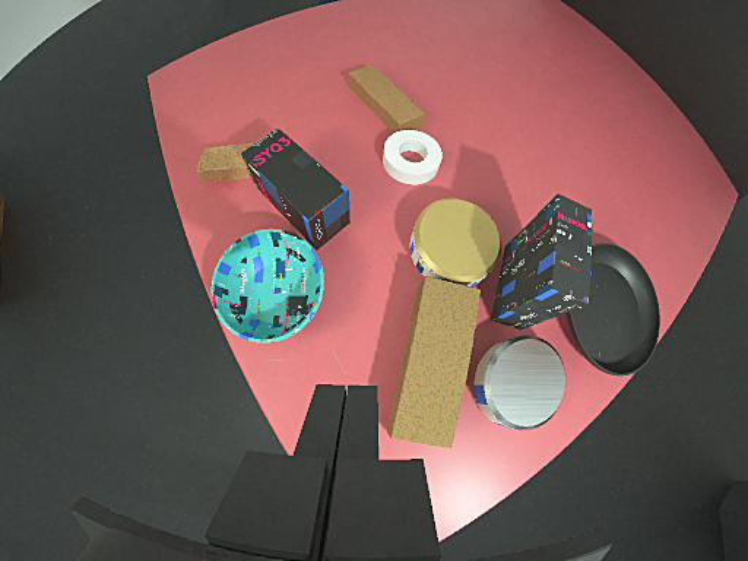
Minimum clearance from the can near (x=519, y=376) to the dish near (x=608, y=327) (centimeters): 3.0 cm
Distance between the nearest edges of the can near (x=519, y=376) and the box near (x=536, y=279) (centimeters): 1.1 cm
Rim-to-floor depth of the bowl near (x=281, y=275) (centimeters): 3.3 cm
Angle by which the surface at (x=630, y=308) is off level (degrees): 1°
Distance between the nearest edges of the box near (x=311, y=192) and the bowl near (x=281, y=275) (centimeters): 0.8 cm
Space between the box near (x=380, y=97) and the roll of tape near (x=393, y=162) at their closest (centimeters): 0.5 cm
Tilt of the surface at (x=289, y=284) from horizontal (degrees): 0°
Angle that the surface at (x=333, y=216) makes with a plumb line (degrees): 0°
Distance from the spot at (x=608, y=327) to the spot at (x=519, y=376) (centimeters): 14.8 cm
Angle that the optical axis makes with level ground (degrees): 73°
